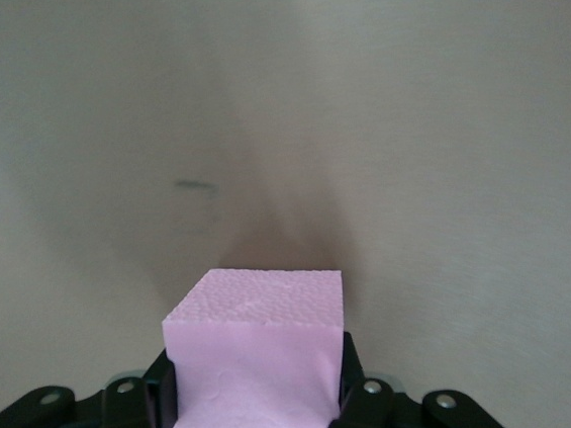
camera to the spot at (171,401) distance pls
12.8 cm.
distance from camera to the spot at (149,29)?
17.0 cm.
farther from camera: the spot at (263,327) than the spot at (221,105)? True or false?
False.
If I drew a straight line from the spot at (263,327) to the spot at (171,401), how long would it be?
4.0 cm.
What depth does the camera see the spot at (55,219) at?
18.9 cm.
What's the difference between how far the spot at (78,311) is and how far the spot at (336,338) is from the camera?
7.1 cm.
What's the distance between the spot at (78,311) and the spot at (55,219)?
4.7 cm.
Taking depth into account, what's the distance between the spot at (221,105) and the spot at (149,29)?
4.6 cm.
